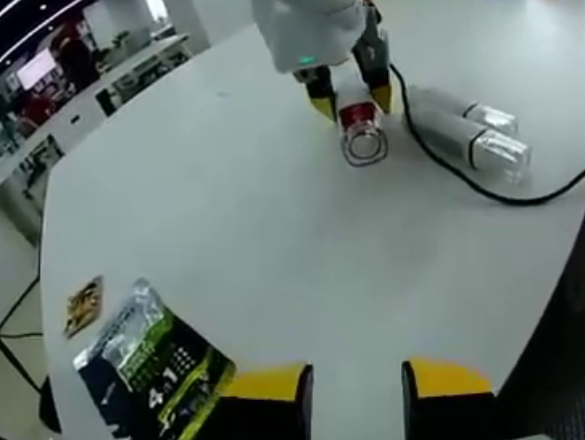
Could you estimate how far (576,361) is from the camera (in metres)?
0.120

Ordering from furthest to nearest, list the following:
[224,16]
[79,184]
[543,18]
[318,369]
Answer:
[224,16] → [79,184] → [543,18] → [318,369]

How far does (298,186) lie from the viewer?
31.2 cm

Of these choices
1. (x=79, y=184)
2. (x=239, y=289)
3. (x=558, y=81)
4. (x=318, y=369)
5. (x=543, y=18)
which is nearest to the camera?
(x=318, y=369)

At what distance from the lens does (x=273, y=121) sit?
42.8 cm

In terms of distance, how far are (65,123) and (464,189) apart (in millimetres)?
2402

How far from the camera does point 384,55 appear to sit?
274 millimetres

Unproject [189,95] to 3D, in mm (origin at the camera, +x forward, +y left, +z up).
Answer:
(689, 234, 265)

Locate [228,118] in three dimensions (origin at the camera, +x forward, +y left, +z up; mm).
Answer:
(498, 102, 152)

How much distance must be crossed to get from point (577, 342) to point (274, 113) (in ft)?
1.379

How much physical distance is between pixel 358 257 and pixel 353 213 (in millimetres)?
44

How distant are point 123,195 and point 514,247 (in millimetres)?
484

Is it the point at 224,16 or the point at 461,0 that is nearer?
the point at 461,0

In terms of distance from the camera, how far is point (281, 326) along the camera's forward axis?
0.708 ft

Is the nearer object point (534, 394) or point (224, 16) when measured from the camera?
point (534, 394)

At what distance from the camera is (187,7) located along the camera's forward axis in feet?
7.773

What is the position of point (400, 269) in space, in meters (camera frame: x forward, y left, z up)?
(0.210, -0.069, -0.033)

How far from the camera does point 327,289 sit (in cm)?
22.2

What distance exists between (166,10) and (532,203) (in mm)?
3432

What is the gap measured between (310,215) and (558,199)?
0.643ft

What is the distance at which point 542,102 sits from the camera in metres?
0.268

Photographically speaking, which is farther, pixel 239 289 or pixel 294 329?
pixel 239 289

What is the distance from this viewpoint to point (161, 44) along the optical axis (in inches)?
93.72
